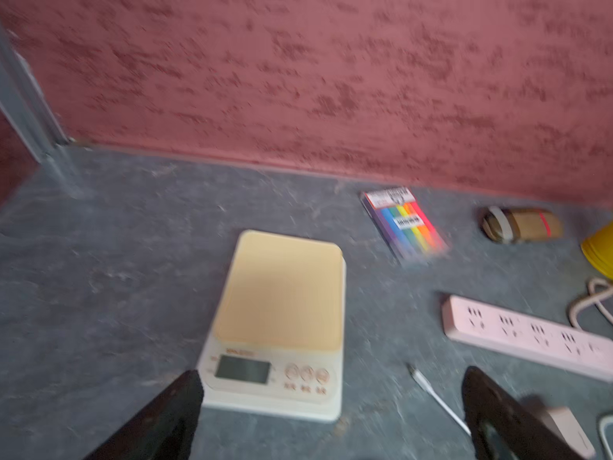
**What's the sideways correction so the jaws line up with the pink power strip at 509,332? (in metres)**
right: 0.218 m

**Moving forward 0.12 m along where it's aimed, does the hand stay short of the pink power strip at 509,332? (yes/no)**
yes

